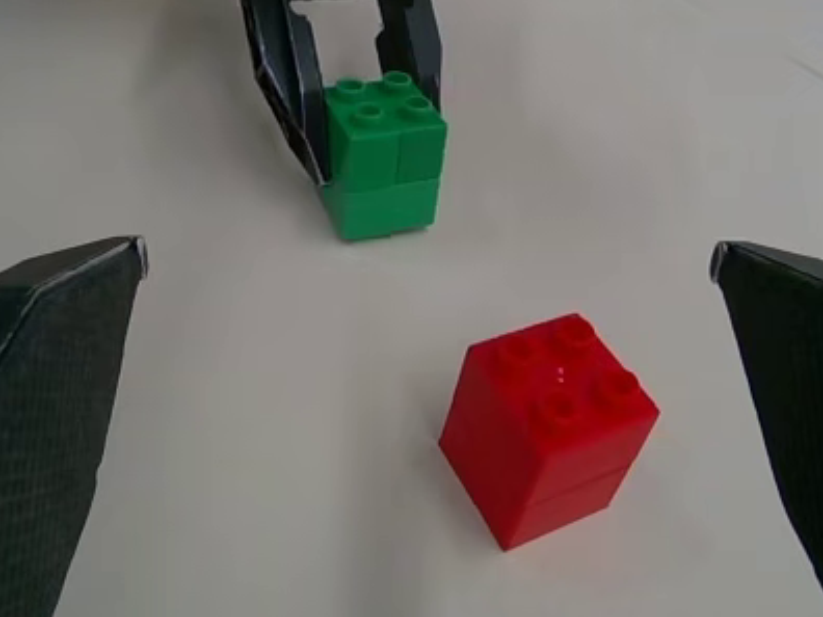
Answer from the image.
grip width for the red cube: 5 centimetres
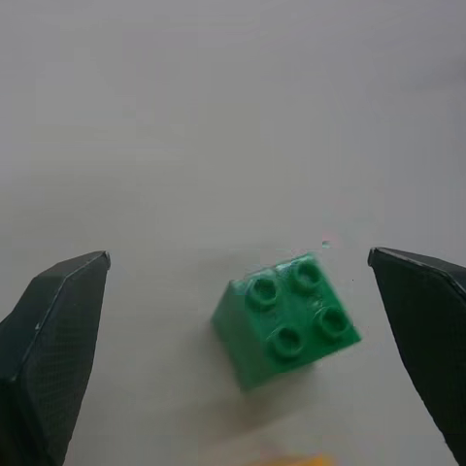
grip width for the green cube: 4 centimetres
